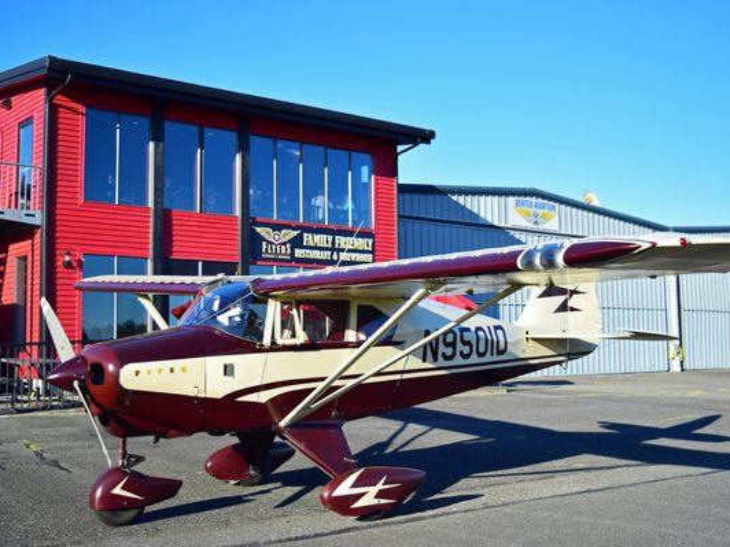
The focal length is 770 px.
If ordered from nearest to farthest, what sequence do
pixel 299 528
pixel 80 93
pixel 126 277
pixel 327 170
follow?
1. pixel 299 528
2. pixel 126 277
3. pixel 80 93
4. pixel 327 170

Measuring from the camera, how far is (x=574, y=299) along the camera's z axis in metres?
10.9

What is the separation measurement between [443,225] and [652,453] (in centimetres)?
1713

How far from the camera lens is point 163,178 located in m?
19.8

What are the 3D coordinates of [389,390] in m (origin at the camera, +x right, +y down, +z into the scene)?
(0.28, 1.36, 8.95)

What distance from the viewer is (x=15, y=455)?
10.2m

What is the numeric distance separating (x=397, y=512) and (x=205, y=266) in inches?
560

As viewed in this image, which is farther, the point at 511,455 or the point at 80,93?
the point at 80,93

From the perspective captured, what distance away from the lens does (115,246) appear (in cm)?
1904

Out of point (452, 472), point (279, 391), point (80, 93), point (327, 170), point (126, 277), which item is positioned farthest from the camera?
point (327, 170)

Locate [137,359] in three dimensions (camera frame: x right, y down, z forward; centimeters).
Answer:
(-210, 80, 712)

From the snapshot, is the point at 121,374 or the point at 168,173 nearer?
the point at 121,374

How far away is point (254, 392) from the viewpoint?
309 inches

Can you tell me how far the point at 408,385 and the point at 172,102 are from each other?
1349cm

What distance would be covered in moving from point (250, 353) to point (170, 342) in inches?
32.8

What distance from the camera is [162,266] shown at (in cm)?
1975

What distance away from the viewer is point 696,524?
672 centimetres

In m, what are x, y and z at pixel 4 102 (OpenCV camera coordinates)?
(-9.18, -4.37, 19.67)

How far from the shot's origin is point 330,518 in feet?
23.6

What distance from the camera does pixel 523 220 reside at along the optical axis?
98.5 feet

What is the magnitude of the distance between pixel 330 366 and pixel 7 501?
347 centimetres

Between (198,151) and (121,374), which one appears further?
(198,151)

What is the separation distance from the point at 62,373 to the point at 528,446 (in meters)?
7.27
